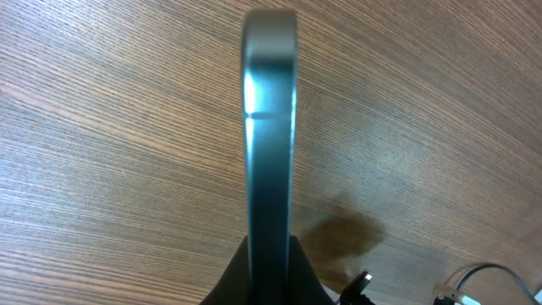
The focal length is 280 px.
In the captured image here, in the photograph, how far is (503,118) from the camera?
0.942ft

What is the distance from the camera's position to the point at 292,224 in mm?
274

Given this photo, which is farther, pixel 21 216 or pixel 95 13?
pixel 21 216

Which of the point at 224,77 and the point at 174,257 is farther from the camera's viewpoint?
the point at 174,257

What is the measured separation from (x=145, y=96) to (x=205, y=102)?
0.044 metres

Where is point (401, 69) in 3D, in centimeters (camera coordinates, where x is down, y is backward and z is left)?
(-7.4, -24.2, -11.5)

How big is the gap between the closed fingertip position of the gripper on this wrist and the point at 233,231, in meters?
0.176

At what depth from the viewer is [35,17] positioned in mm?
174

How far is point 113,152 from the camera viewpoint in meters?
0.213

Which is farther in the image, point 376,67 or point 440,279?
point 440,279

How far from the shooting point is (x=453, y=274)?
361mm

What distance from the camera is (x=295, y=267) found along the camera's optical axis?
2.73 inches

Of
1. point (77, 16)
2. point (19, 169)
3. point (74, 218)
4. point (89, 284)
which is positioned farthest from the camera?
point (89, 284)

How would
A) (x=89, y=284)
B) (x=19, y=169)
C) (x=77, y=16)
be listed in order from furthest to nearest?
(x=89, y=284) → (x=19, y=169) → (x=77, y=16)

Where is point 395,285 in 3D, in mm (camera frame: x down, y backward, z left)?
(168, -344, -157)

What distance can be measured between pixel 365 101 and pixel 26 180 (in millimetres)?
281

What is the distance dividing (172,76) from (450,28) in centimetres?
23.9

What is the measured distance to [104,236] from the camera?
23.6cm

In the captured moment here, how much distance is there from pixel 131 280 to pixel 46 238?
0.081 m

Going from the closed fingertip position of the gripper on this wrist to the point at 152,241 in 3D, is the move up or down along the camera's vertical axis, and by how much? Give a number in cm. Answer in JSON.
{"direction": "down", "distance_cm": 4.7}

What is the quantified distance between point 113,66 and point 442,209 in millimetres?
355

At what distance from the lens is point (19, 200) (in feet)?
0.690

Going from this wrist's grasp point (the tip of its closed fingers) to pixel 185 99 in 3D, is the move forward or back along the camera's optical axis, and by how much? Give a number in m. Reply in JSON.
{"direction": "forward", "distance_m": 0.116}

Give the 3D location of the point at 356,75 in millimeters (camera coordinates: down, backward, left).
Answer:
(-66, -235, -72)

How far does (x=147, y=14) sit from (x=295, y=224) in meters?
0.217

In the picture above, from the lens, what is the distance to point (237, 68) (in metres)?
0.212

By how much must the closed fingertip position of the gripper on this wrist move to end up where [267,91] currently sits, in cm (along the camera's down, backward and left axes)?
(-4.4, 4.9, 0.0)
